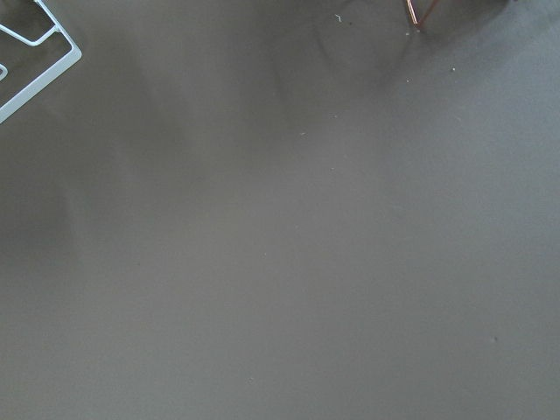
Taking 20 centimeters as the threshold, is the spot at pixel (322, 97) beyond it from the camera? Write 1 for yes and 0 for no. 1
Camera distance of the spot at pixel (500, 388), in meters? 0.340
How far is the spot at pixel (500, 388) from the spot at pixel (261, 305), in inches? 8.4
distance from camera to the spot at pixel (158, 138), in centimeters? 35.1
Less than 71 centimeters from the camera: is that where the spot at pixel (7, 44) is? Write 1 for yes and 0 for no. 1
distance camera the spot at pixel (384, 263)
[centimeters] 34.4
